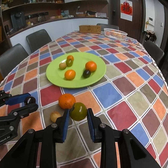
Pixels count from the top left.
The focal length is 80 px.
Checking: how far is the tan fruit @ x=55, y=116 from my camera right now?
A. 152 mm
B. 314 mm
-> A
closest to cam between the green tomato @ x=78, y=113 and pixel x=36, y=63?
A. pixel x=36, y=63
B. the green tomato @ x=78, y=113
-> B
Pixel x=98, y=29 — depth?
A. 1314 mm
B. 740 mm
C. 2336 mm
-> B
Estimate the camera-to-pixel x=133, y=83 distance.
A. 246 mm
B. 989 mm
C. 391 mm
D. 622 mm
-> A
